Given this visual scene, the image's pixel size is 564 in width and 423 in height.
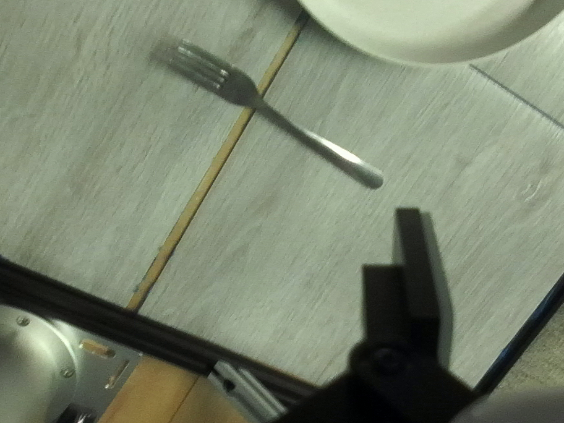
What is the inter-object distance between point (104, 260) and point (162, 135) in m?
0.107

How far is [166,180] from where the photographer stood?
49.6 cm

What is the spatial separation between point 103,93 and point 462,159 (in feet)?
0.874

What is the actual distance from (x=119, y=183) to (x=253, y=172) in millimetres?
96

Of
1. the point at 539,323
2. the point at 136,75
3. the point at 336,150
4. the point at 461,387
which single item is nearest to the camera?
the point at 461,387

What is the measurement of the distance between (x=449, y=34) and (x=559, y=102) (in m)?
0.109

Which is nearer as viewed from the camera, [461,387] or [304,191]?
[461,387]

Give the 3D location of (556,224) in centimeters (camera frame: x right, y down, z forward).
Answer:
(23.1, 1.0, 54.2)

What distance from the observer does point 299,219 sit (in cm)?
51.9

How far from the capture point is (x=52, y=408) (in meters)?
0.523

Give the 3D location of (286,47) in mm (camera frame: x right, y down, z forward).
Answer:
(4, -114, 471)

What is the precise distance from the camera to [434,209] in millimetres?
527

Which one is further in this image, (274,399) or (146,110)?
(274,399)

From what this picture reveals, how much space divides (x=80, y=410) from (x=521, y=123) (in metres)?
0.420

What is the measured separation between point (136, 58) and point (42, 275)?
182 millimetres

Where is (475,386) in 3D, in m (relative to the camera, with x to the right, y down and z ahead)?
(0.180, 0.162, 0.599)

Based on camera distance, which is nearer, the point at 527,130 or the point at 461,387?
the point at 461,387

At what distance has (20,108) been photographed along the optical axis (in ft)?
1.534

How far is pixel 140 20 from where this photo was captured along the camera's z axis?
1.488ft

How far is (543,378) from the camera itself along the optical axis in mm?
1577

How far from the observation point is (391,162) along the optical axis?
0.508 metres

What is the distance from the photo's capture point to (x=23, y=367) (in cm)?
46.6

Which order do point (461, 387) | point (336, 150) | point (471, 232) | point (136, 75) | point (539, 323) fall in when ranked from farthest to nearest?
point (539, 323)
point (471, 232)
point (336, 150)
point (136, 75)
point (461, 387)
